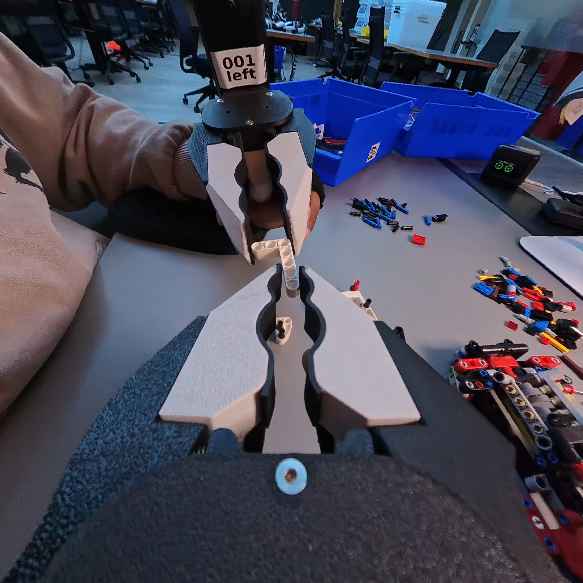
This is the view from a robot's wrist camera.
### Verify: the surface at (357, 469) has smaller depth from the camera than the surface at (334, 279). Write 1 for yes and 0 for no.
1

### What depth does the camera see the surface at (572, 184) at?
Approximately 2.526 m

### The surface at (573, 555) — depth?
Approximately 0.129 m

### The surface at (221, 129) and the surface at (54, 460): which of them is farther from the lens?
The surface at (221, 129)

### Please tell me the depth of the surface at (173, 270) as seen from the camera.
Approximately 0.270 m

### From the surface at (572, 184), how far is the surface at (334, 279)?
Approximately 3.638 m

